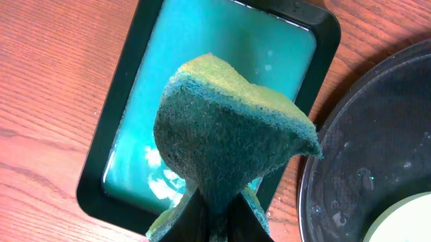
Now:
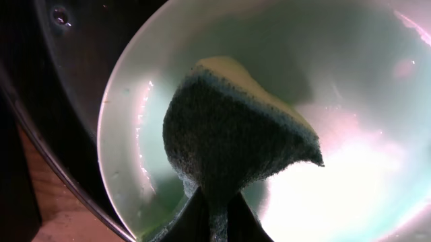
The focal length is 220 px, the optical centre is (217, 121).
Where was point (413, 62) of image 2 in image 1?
out of view
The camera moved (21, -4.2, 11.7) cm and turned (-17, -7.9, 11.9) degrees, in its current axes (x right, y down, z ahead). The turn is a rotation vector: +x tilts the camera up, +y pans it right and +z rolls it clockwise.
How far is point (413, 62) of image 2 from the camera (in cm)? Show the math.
Match in image 1: out of view, so can't triangulate
Estimated depth: about 9.2 cm
